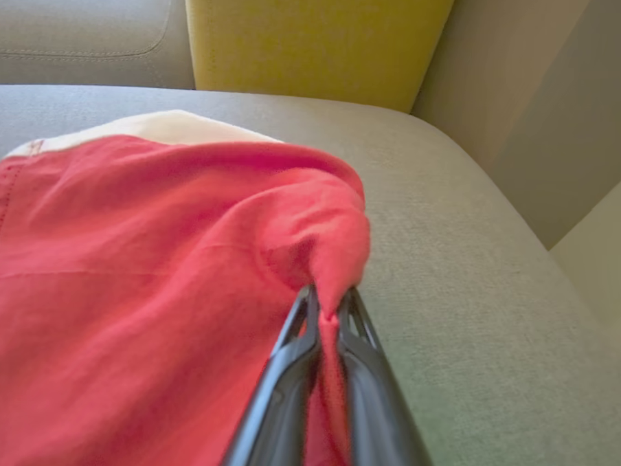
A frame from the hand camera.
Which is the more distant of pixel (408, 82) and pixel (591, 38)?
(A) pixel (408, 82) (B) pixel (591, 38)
(A) pixel (408, 82)
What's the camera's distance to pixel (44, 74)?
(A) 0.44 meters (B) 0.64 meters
(A) 0.44 meters
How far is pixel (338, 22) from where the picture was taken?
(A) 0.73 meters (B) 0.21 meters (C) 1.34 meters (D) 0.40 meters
(D) 0.40 meters
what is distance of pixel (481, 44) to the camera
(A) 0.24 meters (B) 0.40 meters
(B) 0.40 meters
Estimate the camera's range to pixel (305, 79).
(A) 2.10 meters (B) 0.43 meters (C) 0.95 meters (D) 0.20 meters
(B) 0.43 meters
